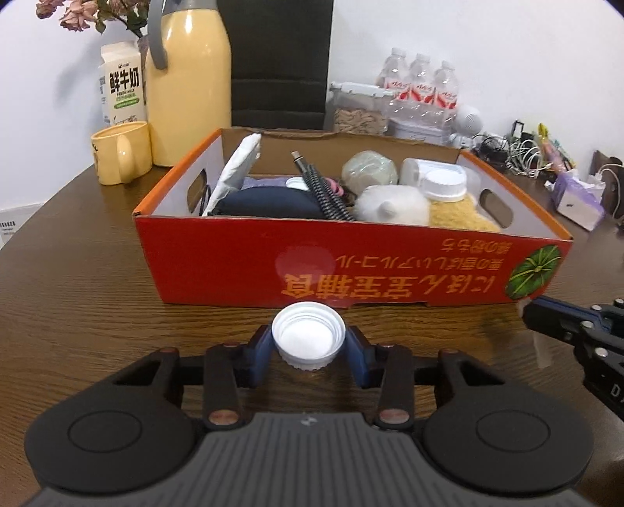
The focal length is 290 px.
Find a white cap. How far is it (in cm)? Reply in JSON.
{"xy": [308, 340], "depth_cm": 14.9}
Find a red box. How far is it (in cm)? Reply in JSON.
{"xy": [351, 269], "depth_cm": 16.9}
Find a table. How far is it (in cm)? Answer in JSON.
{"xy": [77, 296], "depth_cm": 17.9}
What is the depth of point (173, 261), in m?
0.158
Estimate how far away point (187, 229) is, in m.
0.144
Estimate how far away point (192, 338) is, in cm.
16.6
